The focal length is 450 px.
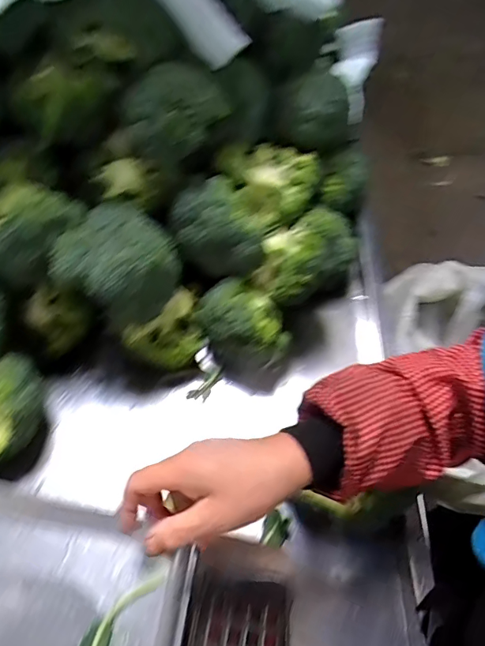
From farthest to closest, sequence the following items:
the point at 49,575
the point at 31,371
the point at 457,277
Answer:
1. the point at 457,277
2. the point at 31,371
3. the point at 49,575

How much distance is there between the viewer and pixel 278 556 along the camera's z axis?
46.9 cm

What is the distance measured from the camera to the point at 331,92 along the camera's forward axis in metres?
0.61

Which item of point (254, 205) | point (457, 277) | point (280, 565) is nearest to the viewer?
point (280, 565)

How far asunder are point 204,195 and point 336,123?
272 mm

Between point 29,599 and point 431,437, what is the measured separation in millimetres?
347

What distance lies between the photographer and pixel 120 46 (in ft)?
1.60

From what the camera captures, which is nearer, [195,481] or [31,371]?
[195,481]

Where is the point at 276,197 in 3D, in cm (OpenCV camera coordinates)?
(4.5, -16.4, 59.6)

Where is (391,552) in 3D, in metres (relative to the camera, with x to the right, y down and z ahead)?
(0.177, 0.272, 0.539)

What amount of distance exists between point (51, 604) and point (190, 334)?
0.31 meters

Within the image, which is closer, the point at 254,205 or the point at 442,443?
the point at 442,443

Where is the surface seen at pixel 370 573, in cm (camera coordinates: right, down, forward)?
(15.0, 29.4, 53.3)

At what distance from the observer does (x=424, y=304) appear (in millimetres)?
1059

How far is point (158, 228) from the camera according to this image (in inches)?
21.17

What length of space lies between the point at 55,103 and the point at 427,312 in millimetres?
936

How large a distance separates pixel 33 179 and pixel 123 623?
0.45 meters

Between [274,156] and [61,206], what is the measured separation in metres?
0.30

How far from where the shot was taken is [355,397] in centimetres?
34.3

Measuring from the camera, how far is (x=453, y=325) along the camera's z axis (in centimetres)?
111.3

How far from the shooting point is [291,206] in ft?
1.92

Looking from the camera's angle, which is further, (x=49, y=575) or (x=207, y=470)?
(x=49, y=575)

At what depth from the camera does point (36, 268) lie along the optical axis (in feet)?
1.58
